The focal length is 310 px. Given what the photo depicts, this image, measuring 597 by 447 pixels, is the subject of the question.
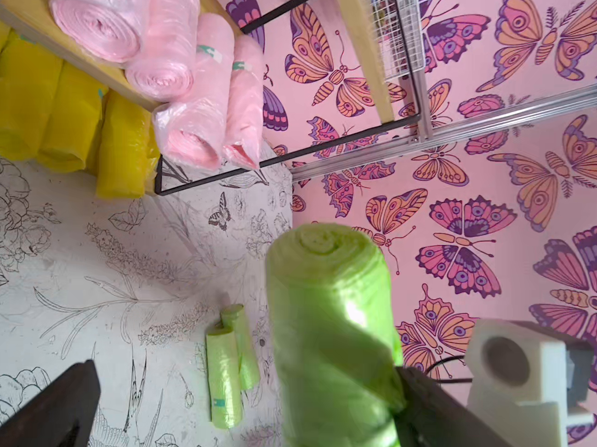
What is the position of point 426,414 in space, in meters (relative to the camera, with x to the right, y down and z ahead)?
(0.034, 0.049, 0.095)

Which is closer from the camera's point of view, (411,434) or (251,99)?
(411,434)

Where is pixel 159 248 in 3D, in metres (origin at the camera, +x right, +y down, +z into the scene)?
(-0.216, 0.036, 0.449)

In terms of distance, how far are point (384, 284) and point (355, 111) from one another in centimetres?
84.0

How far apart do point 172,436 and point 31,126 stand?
0.41 metres

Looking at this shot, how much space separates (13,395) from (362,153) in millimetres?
952

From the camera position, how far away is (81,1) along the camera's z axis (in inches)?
6.31

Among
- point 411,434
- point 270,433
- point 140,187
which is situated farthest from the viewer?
point 270,433

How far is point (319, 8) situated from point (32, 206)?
23.45 inches

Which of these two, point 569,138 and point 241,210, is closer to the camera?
point 241,210

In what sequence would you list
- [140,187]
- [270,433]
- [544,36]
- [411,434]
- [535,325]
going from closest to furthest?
[411,434] < [535,325] < [140,187] < [270,433] < [544,36]

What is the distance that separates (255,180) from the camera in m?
0.79

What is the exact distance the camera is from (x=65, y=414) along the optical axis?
0.240ft

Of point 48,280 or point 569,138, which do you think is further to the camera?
point 569,138

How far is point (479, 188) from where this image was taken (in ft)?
2.84

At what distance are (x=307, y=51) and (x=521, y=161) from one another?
0.58 m

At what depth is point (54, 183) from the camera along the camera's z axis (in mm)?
312

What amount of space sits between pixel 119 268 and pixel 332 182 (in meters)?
0.77

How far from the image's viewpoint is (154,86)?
0.740 feet

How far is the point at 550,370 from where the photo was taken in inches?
6.81

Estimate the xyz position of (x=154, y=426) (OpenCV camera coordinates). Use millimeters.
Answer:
(-194, 255, 399)

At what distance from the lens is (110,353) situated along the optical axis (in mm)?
351

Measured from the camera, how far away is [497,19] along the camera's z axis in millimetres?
676
